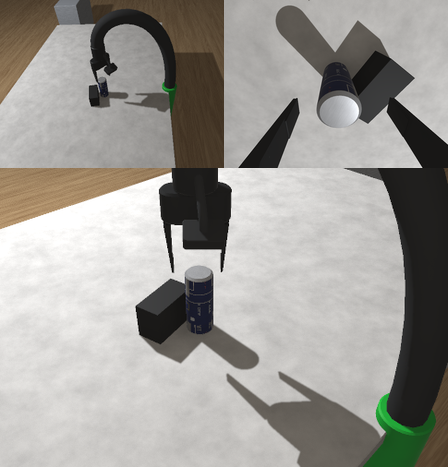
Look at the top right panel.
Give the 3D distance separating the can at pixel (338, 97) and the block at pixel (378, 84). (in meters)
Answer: ~0.092 m
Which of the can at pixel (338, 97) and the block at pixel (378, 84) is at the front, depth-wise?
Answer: That would be the can.
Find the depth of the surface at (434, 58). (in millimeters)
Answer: The depth is 255 mm.
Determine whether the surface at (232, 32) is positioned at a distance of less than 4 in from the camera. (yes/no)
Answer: No.
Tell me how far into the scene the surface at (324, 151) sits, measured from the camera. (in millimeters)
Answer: 361 mm.
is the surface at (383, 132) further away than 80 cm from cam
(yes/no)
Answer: No.
